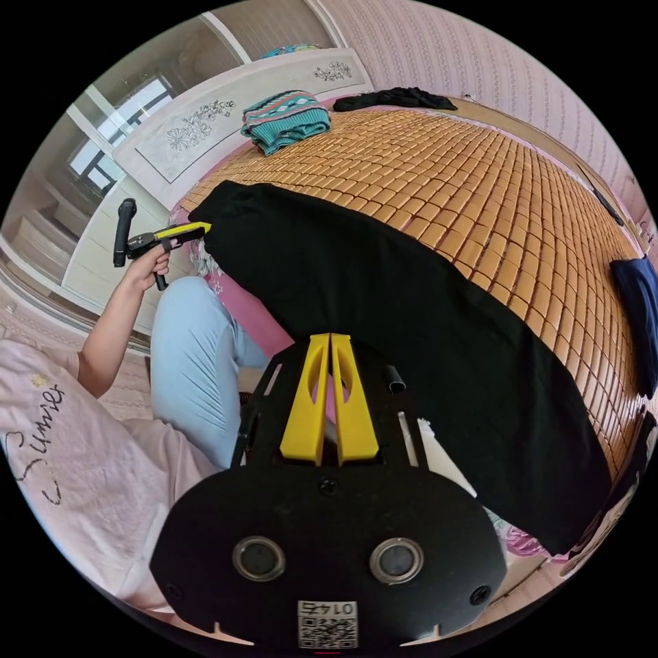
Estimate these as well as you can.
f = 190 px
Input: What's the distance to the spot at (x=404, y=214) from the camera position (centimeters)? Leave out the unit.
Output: 22.6
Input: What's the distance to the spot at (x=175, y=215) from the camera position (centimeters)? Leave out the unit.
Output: 63.4
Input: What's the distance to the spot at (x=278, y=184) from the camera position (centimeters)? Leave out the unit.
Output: 35.2
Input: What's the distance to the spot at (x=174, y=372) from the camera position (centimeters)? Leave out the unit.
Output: 29.2
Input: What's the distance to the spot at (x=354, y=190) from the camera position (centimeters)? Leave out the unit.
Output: 26.9
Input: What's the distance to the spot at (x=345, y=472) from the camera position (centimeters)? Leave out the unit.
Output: 4.7
